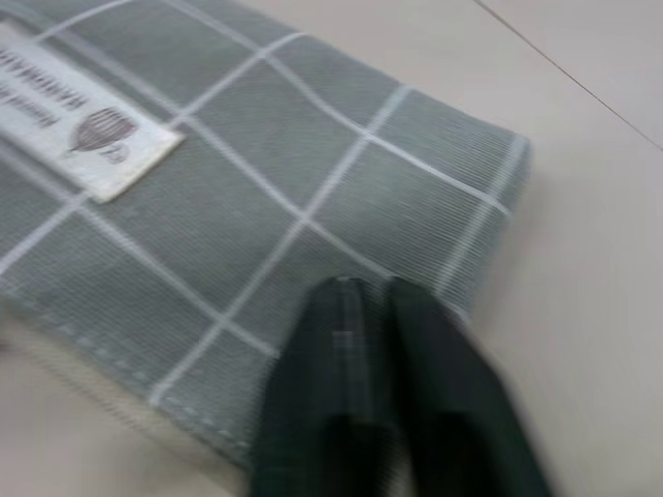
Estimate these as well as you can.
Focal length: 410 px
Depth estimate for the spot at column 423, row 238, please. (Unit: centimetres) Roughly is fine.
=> 10 centimetres
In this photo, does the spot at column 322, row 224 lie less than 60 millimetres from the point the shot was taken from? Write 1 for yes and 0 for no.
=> 0
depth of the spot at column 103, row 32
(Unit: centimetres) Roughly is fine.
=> 11 centimetres
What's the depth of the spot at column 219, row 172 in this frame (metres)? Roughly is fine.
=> 0.10 metres
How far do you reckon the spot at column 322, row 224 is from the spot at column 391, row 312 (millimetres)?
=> 30 millimetres
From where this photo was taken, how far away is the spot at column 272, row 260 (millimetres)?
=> 93 millimetres
